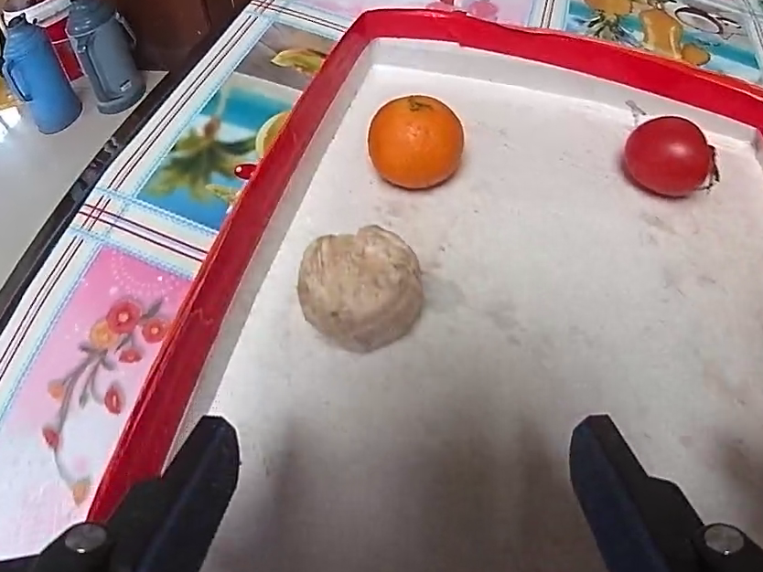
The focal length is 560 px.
Q: After swapping the positions of the tomato @ x=666, y=155 and the orange @ x=417, y=139 in an editor, which side of the tomato @ x=666, y=155 is the orange @ x=417, y=139 on, left or right?
[a] right
[b] left
A: [a] right
Q: Hooking the tomato @ x=666, y=155 and towing it rightward across the picture would take it which way, toward the centre or away from the centre?
[a] toward the centre
[b] away from the centre
A: [b] away from the centre
